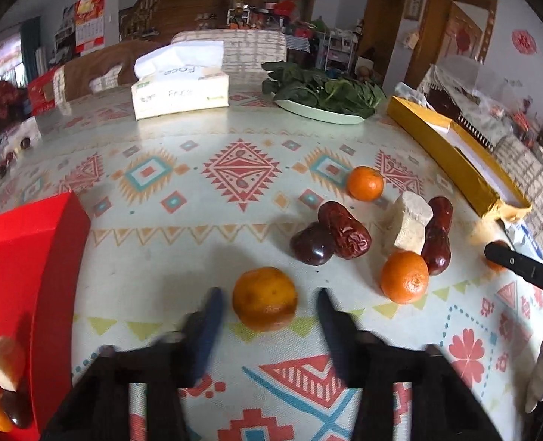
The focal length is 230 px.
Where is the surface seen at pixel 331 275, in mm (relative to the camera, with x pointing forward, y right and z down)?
(144, 40, 36)

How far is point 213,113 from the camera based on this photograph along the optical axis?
11.43 inches

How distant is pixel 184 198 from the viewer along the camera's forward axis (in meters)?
0.175

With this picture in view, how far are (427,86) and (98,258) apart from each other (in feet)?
6.550

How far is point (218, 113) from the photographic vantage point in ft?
0.958

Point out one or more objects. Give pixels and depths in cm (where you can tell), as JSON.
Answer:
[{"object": "tissue box", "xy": [179, 91], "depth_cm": 25.9}, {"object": "orange", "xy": [264, 299], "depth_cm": 9.8}, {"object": "red tray", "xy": [20, 265]}, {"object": "pale chunk", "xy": [407, 224], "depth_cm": 14.0}]

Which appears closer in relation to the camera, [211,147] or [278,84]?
[211,147]

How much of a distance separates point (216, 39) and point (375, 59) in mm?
3222

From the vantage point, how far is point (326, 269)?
14.6cm

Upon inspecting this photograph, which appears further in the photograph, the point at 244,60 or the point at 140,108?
the point at 244,60

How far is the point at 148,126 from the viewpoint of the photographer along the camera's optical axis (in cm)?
25.8

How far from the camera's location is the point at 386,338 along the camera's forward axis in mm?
116

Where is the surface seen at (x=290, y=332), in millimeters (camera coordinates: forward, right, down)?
(116, 11, 62)

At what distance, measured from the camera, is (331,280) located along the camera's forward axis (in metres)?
0.141

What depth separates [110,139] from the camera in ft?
0.776

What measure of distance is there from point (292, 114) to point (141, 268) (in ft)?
0.926

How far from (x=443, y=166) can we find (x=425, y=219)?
21.4 cm

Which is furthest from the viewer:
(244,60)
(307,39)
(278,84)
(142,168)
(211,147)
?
(307,39)
